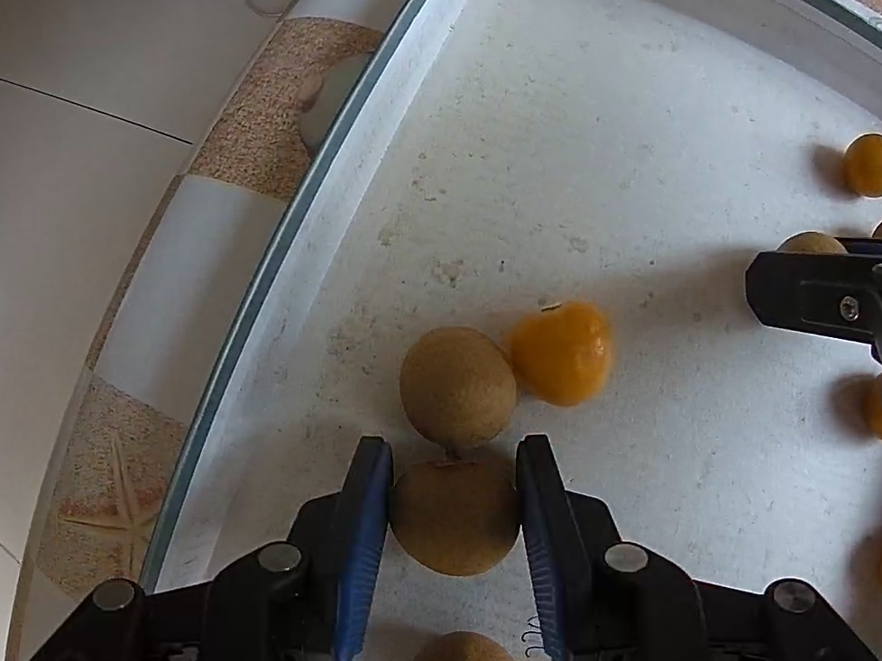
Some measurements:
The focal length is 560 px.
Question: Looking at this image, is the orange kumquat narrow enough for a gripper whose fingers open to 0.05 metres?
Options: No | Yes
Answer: Yes

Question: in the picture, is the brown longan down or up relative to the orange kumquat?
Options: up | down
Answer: down

